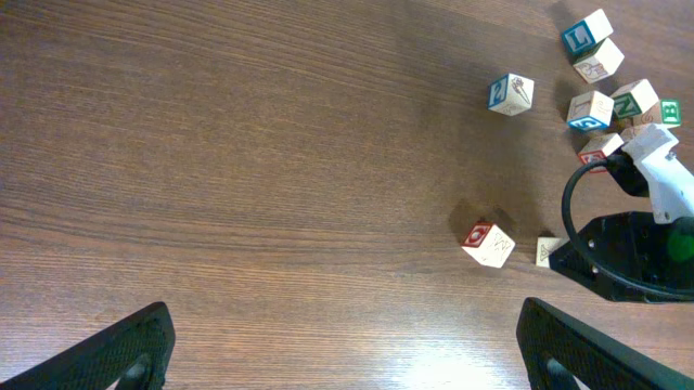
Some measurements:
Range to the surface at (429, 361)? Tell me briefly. The camera sees the surface at (429, 361) at a depth of 13.2 inches.
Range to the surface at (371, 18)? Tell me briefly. The camera sees the surface at (371, 18) at a depth of 13.7 inches.
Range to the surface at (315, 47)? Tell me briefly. The camera sees the surface at (315, 47) at a depth of 13.0 inches.
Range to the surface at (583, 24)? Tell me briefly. The camera sees the surface at (583, 24) at a depth of 15.0 inches.
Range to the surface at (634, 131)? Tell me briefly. The camera sees the surface at (634, 131) at a depth of 15.9 inches.
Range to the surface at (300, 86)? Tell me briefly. The camera sees the surface at (300, 86) at a depth of 12.7 inches.
